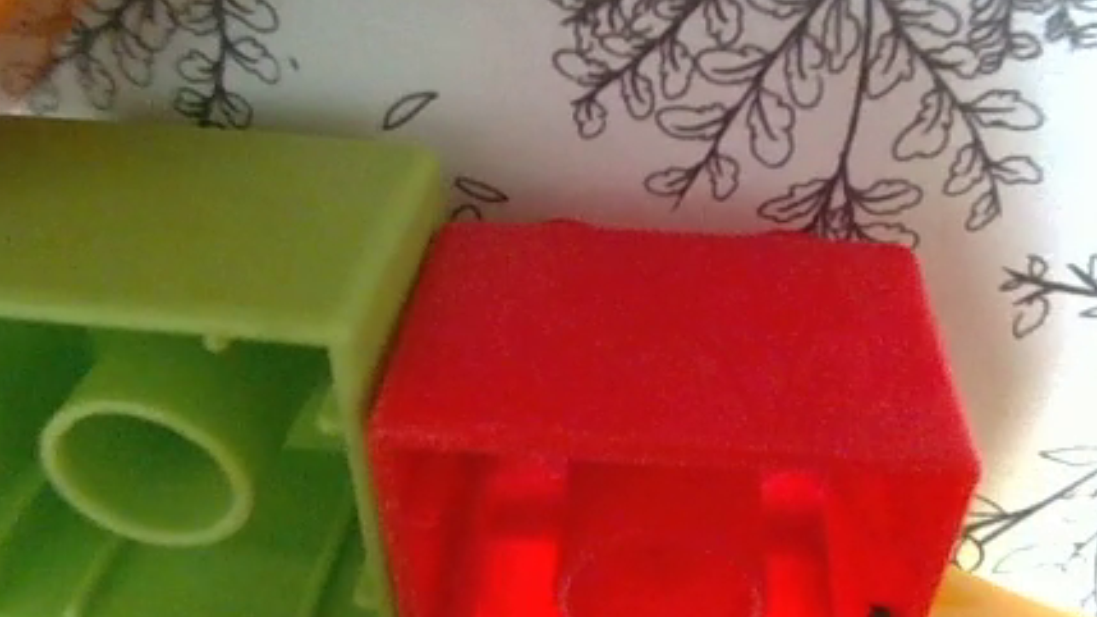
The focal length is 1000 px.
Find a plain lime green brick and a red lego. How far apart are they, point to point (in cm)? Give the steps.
Plain lime green brick: at (159, 293), depth: about 5.3 cm
Red lego: at (671, 459), depth: about 5.5 cm
Difference in the image plane: about 2.9 cm
Depth difference = 5.5 - 5.3 = 0.2 cm
Straight-line distance = sqrt(difference in the image plane^2 + depth difference^2) = sqrt(2.9^2 + 0.2^2) = 2.9 cm
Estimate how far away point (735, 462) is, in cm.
5.5
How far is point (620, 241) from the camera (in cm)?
6.9
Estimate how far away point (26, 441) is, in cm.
6.8
